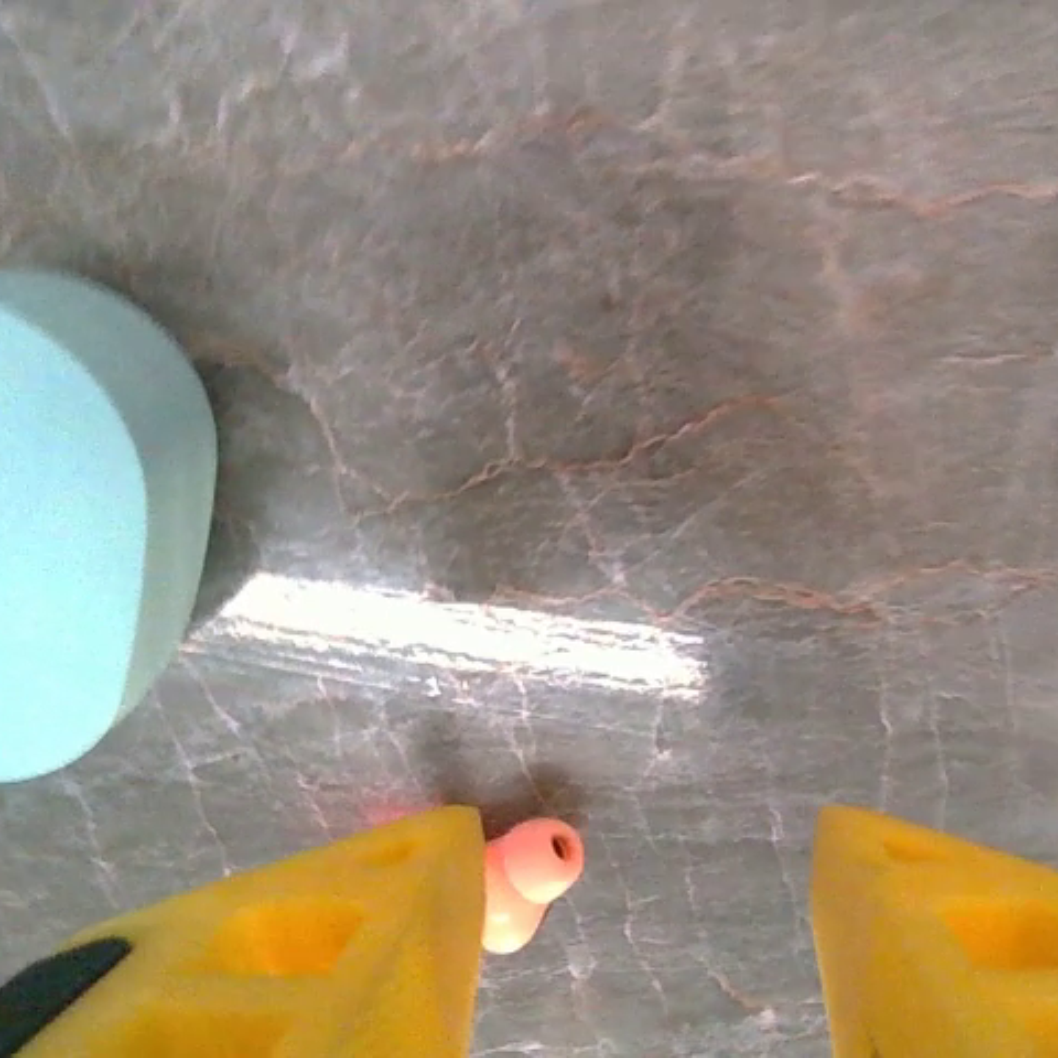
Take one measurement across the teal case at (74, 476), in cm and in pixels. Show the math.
Physical span ~ 5.5 cm
Endpoints: (74, 278), (74, 759)
Apparent span = 759 - 278 = 481 px
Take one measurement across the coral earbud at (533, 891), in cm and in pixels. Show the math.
Physical span ~ 1.8 cm
Endpoints: (532, 934), (535, 817)
Apparent span = sqrt((535 - 532)**2 + (934 - 817)**2) = 117 px
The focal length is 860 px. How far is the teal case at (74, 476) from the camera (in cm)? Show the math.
Depth = focal length * physical span / apparent span = 860 * 5.5 / 481 = 9.8 cm
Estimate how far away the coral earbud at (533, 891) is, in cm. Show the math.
Depth = focal length * physical span / apparent span = 860 * 1.8 / 117 = 13.2 cm
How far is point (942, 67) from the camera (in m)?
0.098
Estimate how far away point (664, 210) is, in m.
0.103
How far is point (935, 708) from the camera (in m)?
0.129
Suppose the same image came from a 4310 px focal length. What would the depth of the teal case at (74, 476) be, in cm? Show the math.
Depth = focal length * physical span / apparent span = 4310 * 5.5 / 481 = 49.3 cm
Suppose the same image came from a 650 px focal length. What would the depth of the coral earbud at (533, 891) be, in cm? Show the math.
Depth = focal length * physical span / apparent span = 650 * 1.8 / 117 = 10.0 cm
